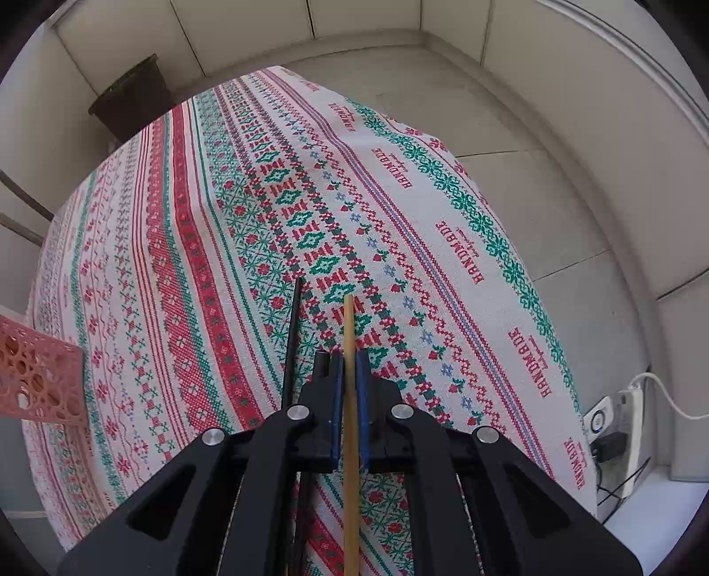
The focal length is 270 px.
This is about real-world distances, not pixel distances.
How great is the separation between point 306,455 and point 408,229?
121 millimetres

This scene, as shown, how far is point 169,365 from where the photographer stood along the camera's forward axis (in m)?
0.130

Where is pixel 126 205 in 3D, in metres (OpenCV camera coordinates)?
(-0.201, -0.079, 0.174)

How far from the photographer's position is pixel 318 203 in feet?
0.514

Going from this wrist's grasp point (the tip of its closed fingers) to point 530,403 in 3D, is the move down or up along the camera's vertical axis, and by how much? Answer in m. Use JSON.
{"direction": "down", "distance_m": 0.019}

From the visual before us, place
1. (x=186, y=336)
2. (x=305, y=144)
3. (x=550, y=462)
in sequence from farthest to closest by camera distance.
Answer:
(x=305, y=144)
(x=186, y=336)
(x=550, y=462)

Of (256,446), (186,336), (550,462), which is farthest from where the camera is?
(186,336)

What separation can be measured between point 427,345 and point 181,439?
143 mm

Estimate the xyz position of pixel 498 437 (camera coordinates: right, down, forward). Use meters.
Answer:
(0.043, 0.042, 0.063)

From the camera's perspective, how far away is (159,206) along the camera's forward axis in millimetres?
163

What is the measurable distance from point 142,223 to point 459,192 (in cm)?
22.7

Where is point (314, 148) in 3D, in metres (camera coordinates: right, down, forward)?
(-0.024, -0.097, 0.165)

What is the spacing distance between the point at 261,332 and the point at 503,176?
55.4 cm

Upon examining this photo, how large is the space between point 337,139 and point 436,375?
0.164 meters

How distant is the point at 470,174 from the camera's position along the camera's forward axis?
47.0 cm

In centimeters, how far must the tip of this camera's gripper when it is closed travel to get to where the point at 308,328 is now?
2.9

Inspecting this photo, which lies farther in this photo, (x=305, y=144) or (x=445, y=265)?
(x=305, y=144)

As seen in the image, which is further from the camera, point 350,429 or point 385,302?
point 385,302

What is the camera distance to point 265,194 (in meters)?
0.157

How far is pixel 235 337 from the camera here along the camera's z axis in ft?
0.438

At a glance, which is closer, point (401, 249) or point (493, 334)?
point (493, 334)

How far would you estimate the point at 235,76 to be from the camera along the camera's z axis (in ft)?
2.232

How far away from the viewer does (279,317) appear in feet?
0.445

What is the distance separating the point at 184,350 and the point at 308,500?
0.105m

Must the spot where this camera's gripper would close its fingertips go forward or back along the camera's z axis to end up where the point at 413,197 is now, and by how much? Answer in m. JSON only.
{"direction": "forward", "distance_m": 0.023}

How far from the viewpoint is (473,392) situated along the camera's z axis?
0.373 feet

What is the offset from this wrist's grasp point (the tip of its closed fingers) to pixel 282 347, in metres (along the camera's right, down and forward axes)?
(-0.035, -0.009, 0.002)
